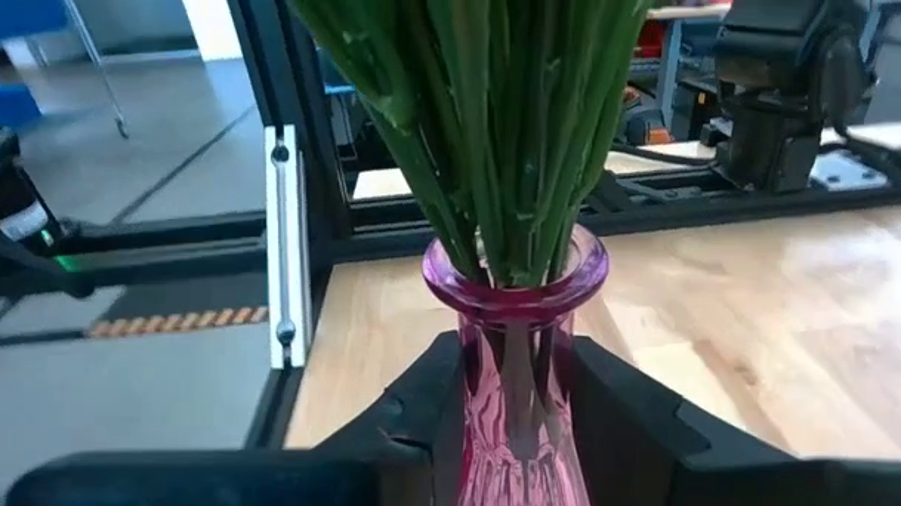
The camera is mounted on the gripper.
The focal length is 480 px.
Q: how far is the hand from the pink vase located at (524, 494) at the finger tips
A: About 3.2 cm from the pink vase located at (524, 494).
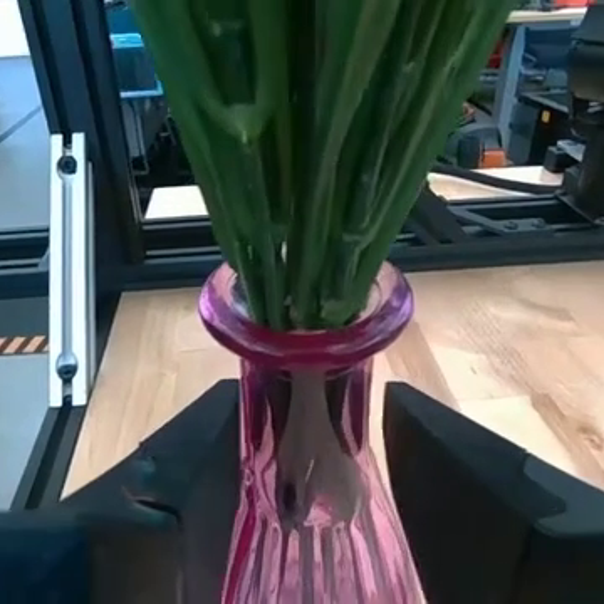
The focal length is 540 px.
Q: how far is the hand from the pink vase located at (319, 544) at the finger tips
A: About 2.8 cm from the pink vase located at (319, 544).
